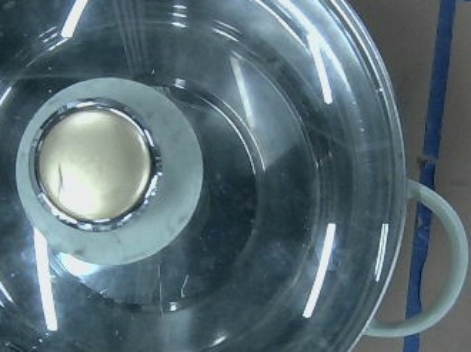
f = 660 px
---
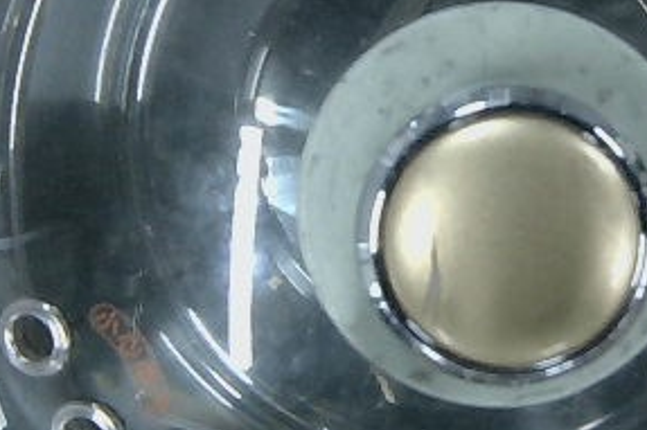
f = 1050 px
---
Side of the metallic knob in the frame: right.
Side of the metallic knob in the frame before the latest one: left.
